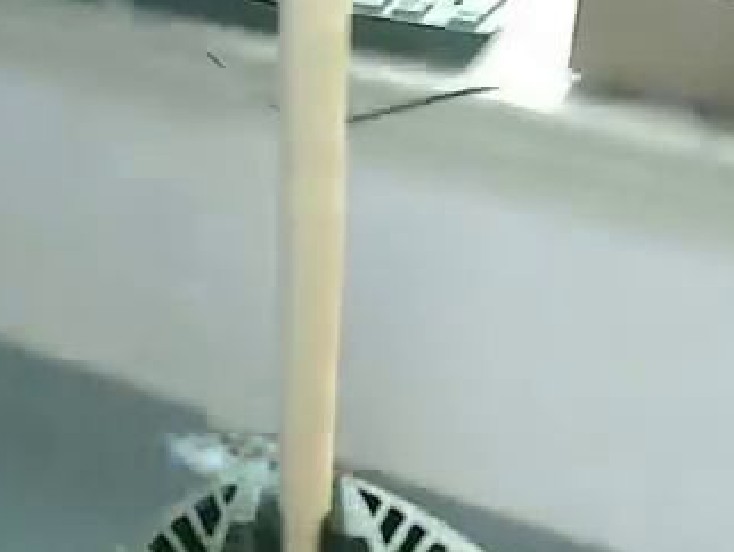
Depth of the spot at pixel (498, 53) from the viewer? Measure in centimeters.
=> ~50.5 cm
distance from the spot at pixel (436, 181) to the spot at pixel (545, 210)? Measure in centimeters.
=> ~6.1 cm
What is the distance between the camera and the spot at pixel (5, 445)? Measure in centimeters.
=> ~68.2 cm
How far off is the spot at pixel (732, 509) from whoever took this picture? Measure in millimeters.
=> ~558 mm
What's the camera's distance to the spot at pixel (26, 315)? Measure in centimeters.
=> ~76.1 cm
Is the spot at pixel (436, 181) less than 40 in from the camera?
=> yes
